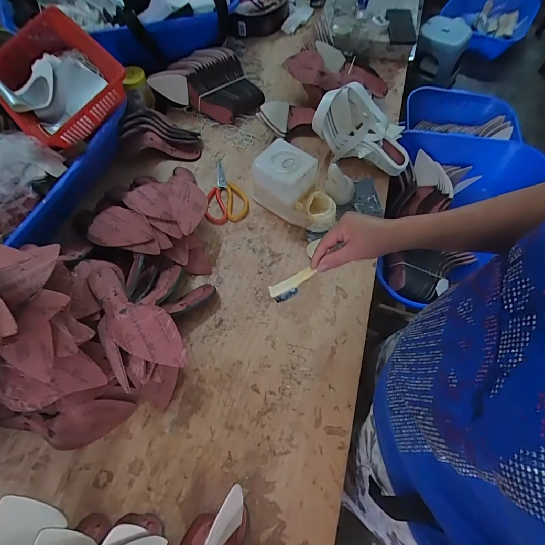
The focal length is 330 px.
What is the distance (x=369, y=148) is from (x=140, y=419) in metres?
0.772

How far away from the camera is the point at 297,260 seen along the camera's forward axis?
29.38 inches

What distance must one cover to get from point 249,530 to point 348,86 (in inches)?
34.21

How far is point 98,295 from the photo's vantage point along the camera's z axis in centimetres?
59.0

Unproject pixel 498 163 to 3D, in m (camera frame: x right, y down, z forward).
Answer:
(0.720, -0.348, 1.041)

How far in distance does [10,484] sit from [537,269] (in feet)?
2.588

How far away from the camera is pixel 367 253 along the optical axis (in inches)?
17.68

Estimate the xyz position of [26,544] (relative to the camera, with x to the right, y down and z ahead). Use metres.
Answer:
(-0.347, 0.385, 0.462)

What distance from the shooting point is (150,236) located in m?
0.666

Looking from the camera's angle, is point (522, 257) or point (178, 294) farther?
point (178, 294)

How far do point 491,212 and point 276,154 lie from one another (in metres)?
0.439

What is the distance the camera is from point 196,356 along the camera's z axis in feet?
2.119

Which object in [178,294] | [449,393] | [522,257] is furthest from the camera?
[178,294]

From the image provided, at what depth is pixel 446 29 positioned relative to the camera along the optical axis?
160.5cm

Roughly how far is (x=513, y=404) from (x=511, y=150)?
1.130 meters

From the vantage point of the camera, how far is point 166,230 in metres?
0.679

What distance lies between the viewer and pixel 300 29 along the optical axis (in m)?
1.018

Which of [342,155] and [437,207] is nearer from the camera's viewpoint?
[342,155]

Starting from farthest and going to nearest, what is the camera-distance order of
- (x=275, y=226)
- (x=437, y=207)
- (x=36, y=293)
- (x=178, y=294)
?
(x=437, y=207) → (x=275, y=226) → (x=178, y=294) → (x=36, y=293)

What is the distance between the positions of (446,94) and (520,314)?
1.682 meters

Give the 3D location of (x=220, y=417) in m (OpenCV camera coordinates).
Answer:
(-0.094, 0.266, 0.598)

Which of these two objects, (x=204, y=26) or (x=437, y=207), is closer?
(x=204, y=26)

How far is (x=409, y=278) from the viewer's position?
0.917 metres
